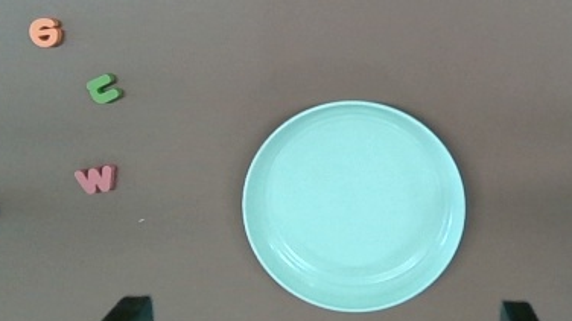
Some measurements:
The green plate at [353, 206]: how wide, in centimetres? Leave out the unit.
20.0

The green plate at [353, 206] is how far from the camera, in centimetres? Leave out the unit.
54.2

